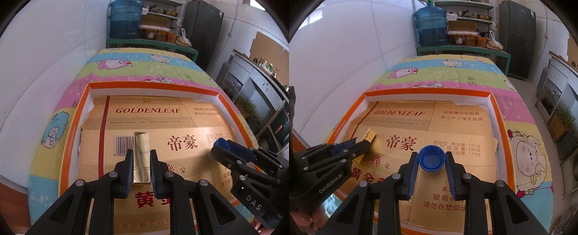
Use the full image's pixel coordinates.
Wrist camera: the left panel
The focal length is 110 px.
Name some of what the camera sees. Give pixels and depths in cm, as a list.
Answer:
- shiny gold rectangular case (141, 153): 11.3 cm
- orange-rimmed tray (153, 85): 20.1 cm
- cap (221, 142): 13.2 cm

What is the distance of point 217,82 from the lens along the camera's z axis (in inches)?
54.05

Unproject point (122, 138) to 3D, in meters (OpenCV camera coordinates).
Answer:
(-0.026, 0.019, 0.146)

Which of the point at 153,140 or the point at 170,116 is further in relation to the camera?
the point at 170,116

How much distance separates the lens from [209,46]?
1.410 meters

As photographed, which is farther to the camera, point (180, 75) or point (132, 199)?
point (180, 75)

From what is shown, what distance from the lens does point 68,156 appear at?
3.96 inches

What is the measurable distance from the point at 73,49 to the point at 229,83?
1642mm

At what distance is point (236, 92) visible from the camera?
40.01 inches

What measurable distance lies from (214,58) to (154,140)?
243.4cm

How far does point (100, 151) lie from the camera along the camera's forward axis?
13.1cm

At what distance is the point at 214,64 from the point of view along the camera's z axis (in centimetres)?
166.1

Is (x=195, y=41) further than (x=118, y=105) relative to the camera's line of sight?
Yes

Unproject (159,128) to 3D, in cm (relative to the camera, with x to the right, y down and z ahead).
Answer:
(2.5, 0.6, 16.6)

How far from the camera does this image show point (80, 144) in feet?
0.435

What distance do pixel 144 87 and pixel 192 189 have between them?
183mm

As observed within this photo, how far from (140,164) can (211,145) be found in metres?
0.126

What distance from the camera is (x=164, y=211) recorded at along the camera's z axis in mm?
96
